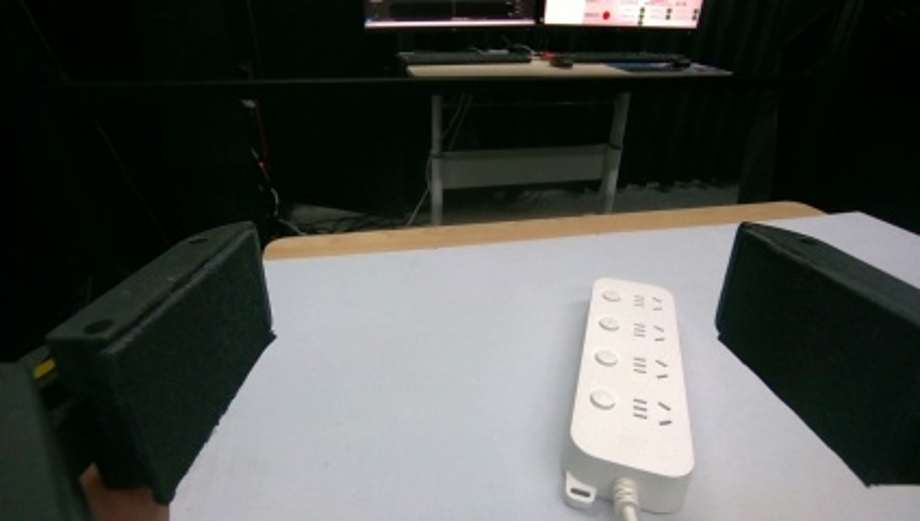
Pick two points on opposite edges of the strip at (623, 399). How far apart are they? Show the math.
Actual size: about 6.8 cm
Edges: (576, 393), (686, 409)
Size in pixels = sqrt((686 - 576)^2 + (409 - 393)^2) = 111 px
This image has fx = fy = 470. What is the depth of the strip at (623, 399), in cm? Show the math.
Distance = focal length * actual size / size in pixels = 470 * 6.8 / 111 = 28.8 cm
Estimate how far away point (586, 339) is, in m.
0.356
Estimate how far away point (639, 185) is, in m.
2.841
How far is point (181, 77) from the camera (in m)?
1.282
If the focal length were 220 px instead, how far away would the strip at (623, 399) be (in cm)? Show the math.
Distance = focal length * actual size / size in pixels = 220 * 6.8 / 111 = 13.5 cm
